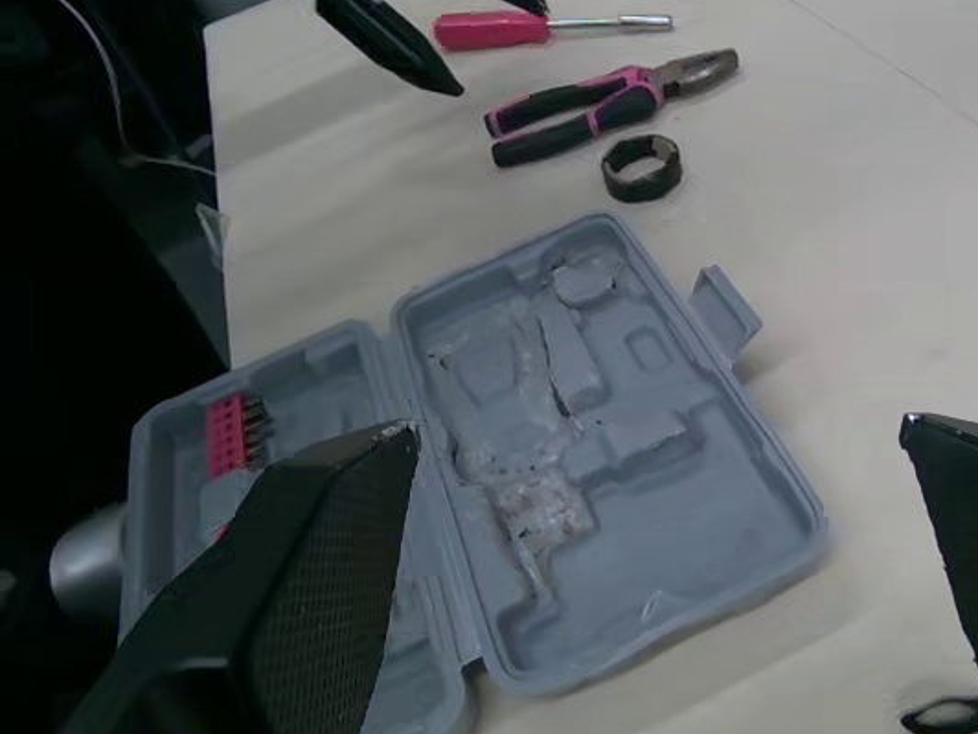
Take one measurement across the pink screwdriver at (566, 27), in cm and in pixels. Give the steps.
Actual span ≈ 16.8 cm
Edges: (434, 33), (671, 23)
Apparent span = √((671 − 434)² + (33 − 23)²) = 237 px
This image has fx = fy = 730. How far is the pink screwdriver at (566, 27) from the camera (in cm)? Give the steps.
Distance = focal length × actual span ÷ apparent span = 730 × 16.8 ÷ 237 = 51.7 cm
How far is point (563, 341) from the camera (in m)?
0.314
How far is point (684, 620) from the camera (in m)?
0.227
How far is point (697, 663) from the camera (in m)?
0.231
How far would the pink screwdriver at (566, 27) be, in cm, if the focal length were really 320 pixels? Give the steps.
Distance = focal length × actual span ÷ apparent span = 320 × 16.8 ÷ 237 = 22.7 cm
